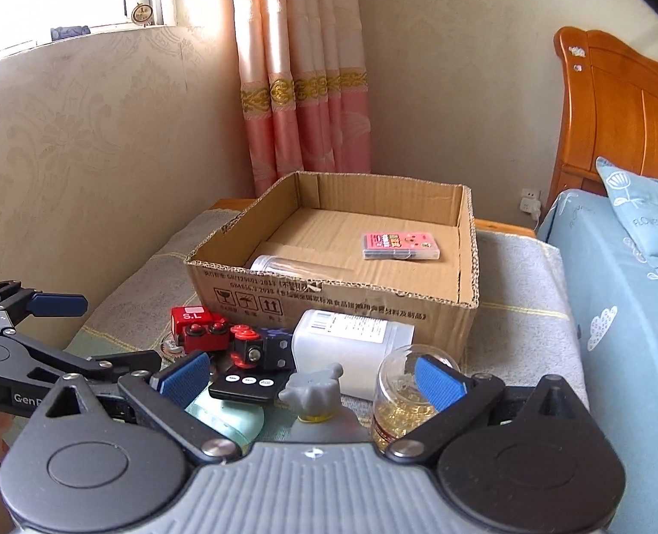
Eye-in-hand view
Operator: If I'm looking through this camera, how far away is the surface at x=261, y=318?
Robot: about 284 mm
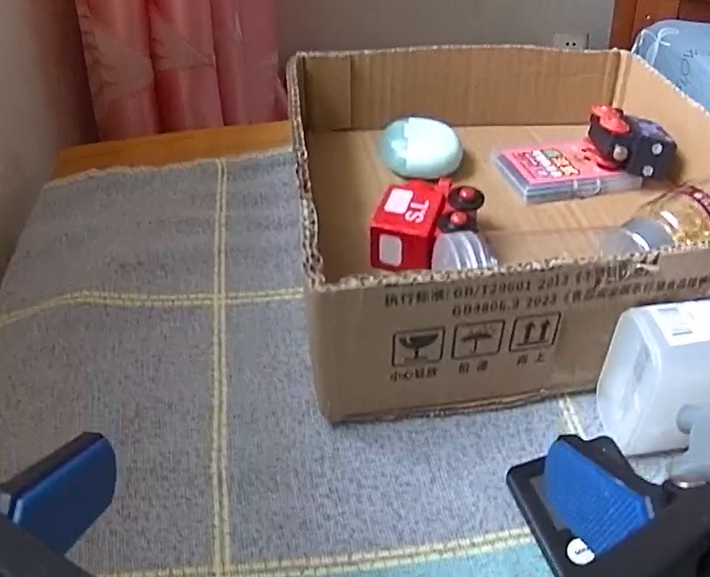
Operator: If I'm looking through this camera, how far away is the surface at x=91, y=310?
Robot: about 324 mm
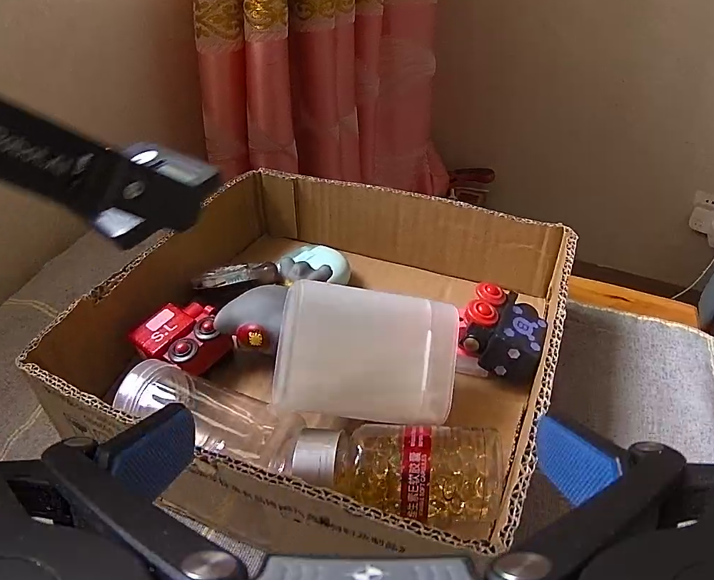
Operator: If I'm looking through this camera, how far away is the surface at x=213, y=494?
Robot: about 218 mm
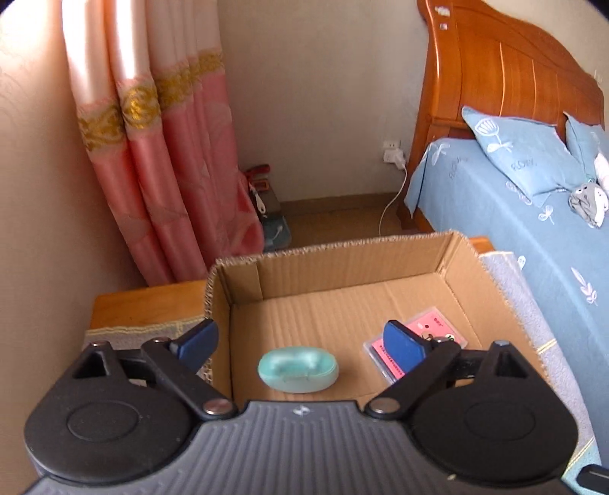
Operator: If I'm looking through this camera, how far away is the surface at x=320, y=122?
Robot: about 958 mm
